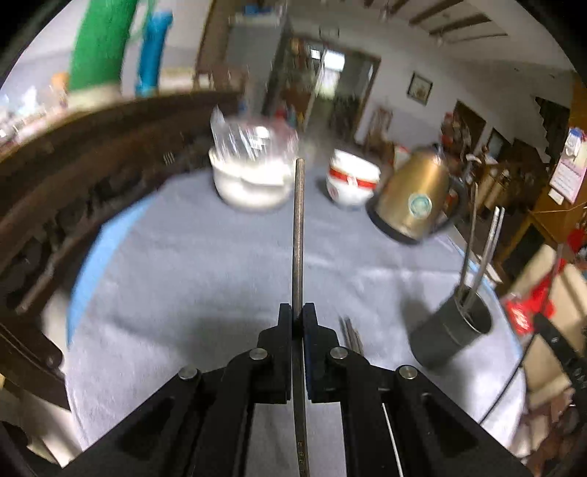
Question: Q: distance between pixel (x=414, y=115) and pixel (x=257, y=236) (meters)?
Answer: 4.798 m

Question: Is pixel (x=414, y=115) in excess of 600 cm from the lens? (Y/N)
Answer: N

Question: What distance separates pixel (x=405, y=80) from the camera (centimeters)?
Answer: 299.6 cm

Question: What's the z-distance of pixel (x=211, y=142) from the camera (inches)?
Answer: 24.7 in

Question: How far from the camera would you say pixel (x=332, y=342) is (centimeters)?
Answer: 8.5 cm

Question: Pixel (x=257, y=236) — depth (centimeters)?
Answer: 36.6 cm

